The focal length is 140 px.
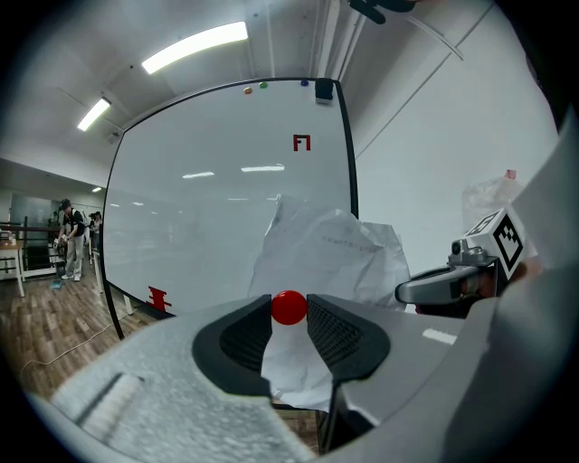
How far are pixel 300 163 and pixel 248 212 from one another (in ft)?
0.641

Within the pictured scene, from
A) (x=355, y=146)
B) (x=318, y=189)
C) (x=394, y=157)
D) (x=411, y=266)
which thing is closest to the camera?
(x=318, y=189)

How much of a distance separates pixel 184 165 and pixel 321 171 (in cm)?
44.2

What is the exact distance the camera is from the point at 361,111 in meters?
1.319

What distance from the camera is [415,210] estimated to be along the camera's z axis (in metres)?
0.785

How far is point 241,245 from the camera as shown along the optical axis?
1.135 feet

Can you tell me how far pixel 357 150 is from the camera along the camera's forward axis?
159.2 centimetres

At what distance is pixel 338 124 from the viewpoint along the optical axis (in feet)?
1.150

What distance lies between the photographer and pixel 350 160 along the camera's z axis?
344 mm

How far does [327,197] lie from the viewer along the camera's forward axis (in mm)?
344

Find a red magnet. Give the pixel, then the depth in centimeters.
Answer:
(288, 309), 9.9 centimeters

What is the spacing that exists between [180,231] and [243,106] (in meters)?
0.471

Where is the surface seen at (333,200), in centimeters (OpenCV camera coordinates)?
(11.3, -7.7, 34.3)

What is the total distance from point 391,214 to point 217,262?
1.344m

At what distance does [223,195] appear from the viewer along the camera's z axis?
353 mm

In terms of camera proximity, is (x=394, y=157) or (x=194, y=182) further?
(x=394, y=157)

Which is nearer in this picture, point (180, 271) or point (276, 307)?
point (276, 307)

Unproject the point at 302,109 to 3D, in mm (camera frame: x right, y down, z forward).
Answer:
(40, -387, 356)
